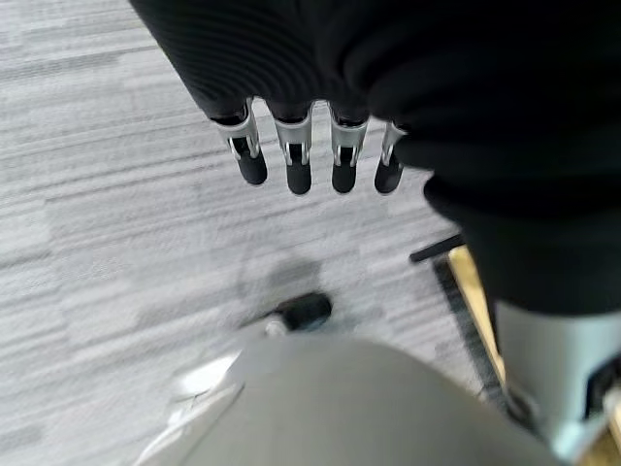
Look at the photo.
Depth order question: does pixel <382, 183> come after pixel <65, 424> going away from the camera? no
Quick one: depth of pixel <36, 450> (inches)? 18.3 in
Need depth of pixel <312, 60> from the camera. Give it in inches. 2.8 in
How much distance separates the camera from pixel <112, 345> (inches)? 20.3 in
